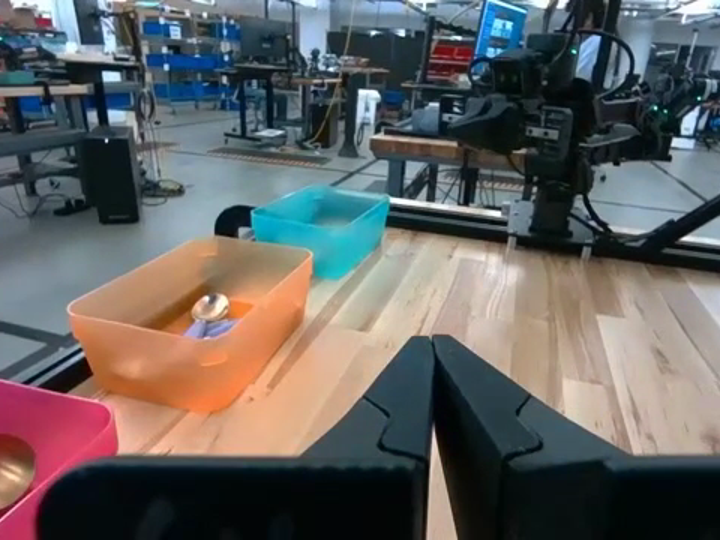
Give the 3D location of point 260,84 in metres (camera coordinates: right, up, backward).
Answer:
(-1.129, 2.116, -5.643)

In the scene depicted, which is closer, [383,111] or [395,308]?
[395,308]

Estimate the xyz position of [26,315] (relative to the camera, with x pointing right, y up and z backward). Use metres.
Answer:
(-1.473, -0.203, -2.228)

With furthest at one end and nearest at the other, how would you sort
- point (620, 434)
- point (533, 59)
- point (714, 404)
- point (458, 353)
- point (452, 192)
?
point (452, 192), point (533, 59), point (714, 404), point (620, 434), point (458, 353)

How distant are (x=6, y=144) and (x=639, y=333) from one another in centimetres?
387.2

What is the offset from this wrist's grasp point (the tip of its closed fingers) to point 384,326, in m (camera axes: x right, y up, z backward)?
(0.008, -0.036, -0.375)

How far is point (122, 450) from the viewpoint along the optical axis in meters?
0.321

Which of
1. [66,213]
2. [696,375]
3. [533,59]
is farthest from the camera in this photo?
[66,213]

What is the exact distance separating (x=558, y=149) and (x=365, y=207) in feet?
0.949

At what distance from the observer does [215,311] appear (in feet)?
1.544

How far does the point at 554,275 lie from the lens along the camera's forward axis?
0.618m

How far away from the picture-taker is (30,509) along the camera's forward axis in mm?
209

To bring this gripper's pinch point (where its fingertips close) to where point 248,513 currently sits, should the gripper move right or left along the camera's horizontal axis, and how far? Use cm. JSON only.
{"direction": "left", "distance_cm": 2.5}

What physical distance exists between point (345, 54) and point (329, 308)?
5.037 meters

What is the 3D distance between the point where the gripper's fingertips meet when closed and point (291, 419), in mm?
268

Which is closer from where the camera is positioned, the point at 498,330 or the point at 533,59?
the point at 498,330

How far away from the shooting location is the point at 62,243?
3.022 meters

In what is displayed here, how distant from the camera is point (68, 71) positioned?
3.645 m

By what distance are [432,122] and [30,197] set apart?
129.41 inches

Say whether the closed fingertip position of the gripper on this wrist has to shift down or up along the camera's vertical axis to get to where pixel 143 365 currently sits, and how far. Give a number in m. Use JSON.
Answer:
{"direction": "down", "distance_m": 0.045}

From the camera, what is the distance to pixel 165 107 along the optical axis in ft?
18.985

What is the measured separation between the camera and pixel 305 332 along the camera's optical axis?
469mm

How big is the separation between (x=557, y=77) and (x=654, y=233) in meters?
0.271

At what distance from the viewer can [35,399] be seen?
0.900 ft

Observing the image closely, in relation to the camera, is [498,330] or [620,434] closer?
[620,434]

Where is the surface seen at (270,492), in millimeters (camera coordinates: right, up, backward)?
(-6, -16, -35)

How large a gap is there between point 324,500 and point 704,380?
493mm
